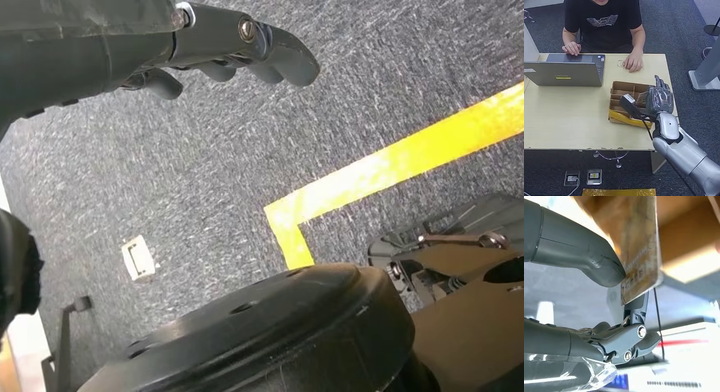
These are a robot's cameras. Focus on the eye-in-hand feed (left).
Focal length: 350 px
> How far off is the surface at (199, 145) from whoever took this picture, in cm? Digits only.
72.7
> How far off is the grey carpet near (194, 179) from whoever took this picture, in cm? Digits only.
74.9
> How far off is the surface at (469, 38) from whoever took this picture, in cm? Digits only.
45.4
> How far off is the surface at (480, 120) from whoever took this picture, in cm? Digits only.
45.8
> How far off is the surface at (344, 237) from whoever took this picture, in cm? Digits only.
57.9
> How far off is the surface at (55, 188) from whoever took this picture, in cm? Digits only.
110.5
